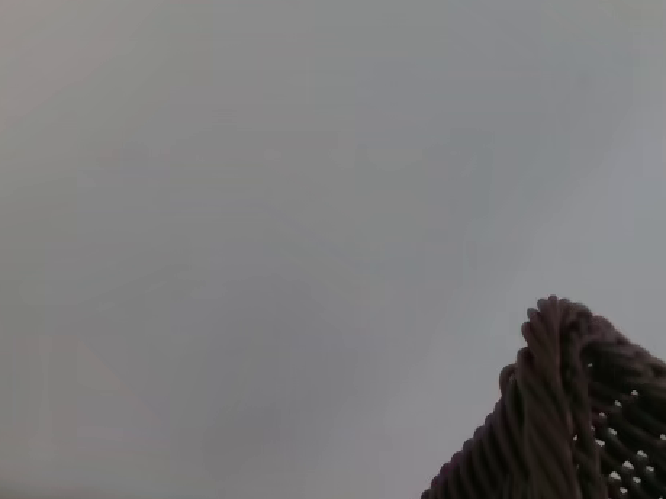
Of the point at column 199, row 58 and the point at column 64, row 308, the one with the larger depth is the point at column 64, row 308.
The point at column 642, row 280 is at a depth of 52 centimetres.
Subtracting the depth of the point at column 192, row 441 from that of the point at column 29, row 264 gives -10 centimetres.
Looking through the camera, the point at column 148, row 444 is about 44 centimetres away.
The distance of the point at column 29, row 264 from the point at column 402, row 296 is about 18 centimetres.
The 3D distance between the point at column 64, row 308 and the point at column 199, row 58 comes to 12 centimetres.
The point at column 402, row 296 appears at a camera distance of 44 centimetres.
